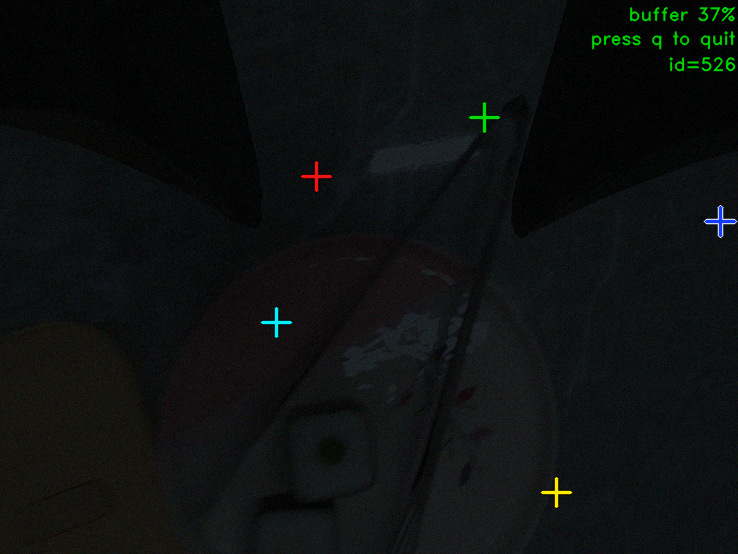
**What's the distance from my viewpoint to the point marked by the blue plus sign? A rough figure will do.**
0.28m

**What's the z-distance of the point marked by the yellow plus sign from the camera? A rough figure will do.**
0.26m

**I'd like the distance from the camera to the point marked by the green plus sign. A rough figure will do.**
0.27m

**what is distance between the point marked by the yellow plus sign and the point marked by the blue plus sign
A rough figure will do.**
0.20m

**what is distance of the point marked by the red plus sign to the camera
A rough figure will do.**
0.26m

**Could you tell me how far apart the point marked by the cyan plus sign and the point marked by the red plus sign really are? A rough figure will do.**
0.09m

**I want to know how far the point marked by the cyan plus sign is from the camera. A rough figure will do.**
0.24m

